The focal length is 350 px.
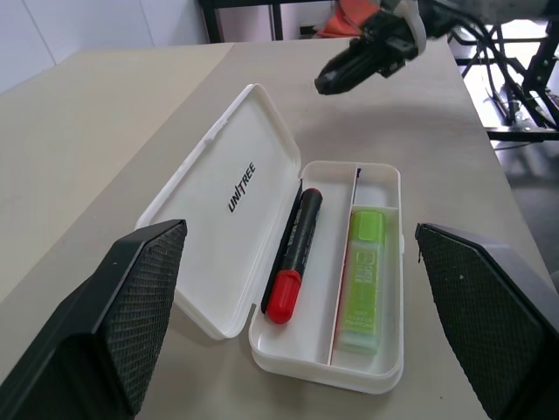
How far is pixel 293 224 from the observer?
0.276 m

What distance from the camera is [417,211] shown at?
0.291m

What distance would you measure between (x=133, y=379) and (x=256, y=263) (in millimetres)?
172

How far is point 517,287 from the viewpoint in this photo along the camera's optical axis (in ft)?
0.206

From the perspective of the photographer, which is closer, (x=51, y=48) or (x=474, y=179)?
(x=474, y=179)

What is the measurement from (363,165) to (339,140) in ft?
0.225

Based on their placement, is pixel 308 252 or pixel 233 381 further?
pixel 308 252

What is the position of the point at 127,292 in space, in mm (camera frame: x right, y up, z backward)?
(-29, -15, -65)

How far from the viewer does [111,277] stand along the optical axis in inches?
2.60

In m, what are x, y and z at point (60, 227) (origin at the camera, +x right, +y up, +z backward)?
(-0.219, -0.017, -0.345)

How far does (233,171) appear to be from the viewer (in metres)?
0.239

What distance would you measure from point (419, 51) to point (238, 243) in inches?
10.42

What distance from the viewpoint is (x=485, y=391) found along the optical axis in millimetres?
70

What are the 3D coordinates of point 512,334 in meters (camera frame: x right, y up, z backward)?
(0.043, -0.023, -0.062)

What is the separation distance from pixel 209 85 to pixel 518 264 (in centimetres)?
58.0

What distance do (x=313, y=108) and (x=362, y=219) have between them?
0.759 ft

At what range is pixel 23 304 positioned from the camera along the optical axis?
273 mm

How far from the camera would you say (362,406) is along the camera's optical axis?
18.4 centimetres

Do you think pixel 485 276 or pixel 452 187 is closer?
pixel 485 276

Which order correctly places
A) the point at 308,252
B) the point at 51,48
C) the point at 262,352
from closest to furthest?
the point at 262,352 → the point at 308,252 → the point at 51,48

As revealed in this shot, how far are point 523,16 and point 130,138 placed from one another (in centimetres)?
46.9

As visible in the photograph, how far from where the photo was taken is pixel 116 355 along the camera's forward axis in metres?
0.061

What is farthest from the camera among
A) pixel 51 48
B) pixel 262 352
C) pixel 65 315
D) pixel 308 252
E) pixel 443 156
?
pixel 51 48
